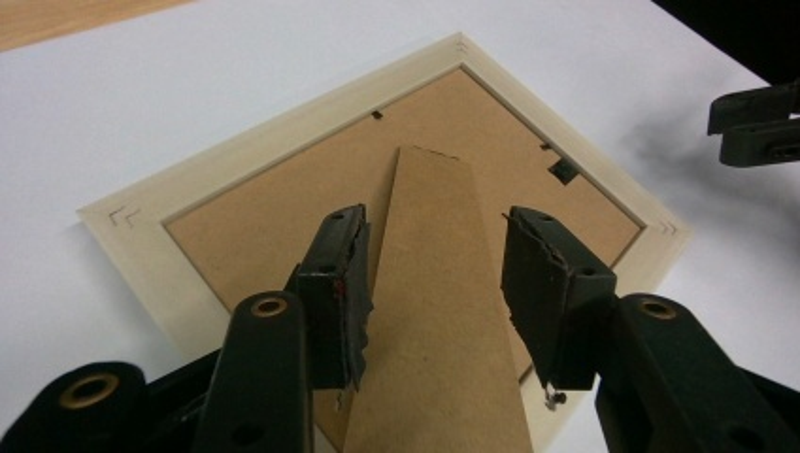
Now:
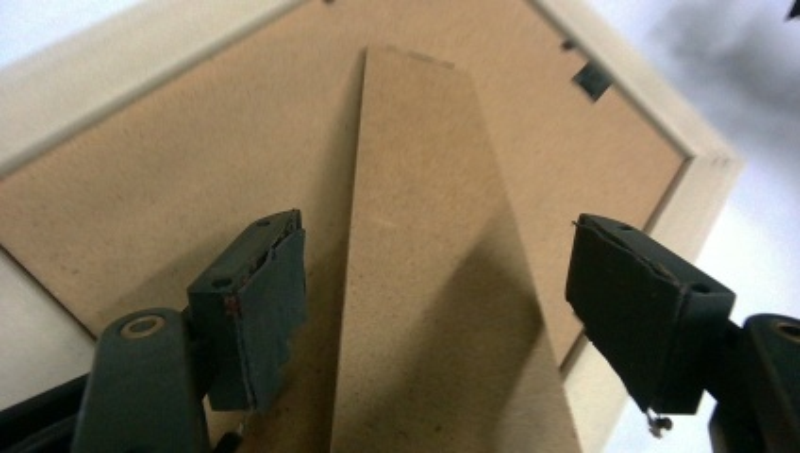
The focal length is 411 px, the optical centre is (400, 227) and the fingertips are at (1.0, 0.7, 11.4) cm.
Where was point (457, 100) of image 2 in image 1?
[459, 180]
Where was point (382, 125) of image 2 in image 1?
[406, 192]
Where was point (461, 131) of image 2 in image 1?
[459, 198]
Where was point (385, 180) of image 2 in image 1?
[405, 224]
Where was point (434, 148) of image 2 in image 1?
[440, 207]
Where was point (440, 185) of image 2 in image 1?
[441, 229]
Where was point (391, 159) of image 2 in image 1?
[410, 212]
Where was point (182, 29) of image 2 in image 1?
[289, 135]
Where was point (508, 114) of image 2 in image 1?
[498, 191]
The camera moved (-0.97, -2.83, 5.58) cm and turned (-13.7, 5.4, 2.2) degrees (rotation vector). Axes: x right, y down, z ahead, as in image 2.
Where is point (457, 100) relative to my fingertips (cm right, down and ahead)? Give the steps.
Same point in image 1: (459, 180)
Lens distortion: small
With the camera's turn undone = (459, 180) rotated by (13.7, -5.4, -2.2) degrees = (418, 75)
Shift in x = 418 - 457 = -39 px
Pixels from centre = 418 - 400 = 18 px
Depth = (focal length * move right - pixels from centre * move ahead) / shift = (411 * (-0.97) - 18 * 5.58) / (-39) = (-398.67 - 100.44) / (-39) = -499.11 / (-39) = 12.8 cm
Right of the camera = (x - centre x) * depth / focal length = (457 - 400) * 12.8 / 411 = 1.8 cm
Down from the camera = (y - centre y) * depth / focal length = (100 - 227) * 12.8 / 411 = -4.0 cm
From the fingertips = (right, down, depth) - fingertips = (1.8, -4.0, 12.8) - (1.0, 0.7, 11.4) = (0.8, -4.7, 1.4) cm
Between the fingers? no
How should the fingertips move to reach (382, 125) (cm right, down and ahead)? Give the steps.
Same point in image 1: (406, 192)
Lens distortion: small
With the camera's turn undone = (406, 192) rotated by (13.7, -5.4, -2.2) degrees = (363, 89)
Shift in y = 89 - 125 = -36 px
Pixels from centre = 89 - 227 = -138 px
Depth = (focal length * move down - pixels from centre * move ahead) / shift = (411 * (-2.83) - (-138) * 5.58) / (-36) = (-1163.13 - (-770.04)) / (-36) = -393.09 / (-36) = 10.9 cm
Right of the camera = (x - centre x) * depth / focal length = (382 - 400) * 10.9 / 411 = -0.5 cm
Down from the camera = (y - centre y) * depth / focal length = (125 - 227) * 10.9 / 411 = -2.7 cm
From the fingertips = (right, down, depth) - fingertips = (-0.5, -2.7, 10.9) - (1.0, 0.7, 11.4) = (-1.5, -3.4, -0.5) cm
Between the fingers? no
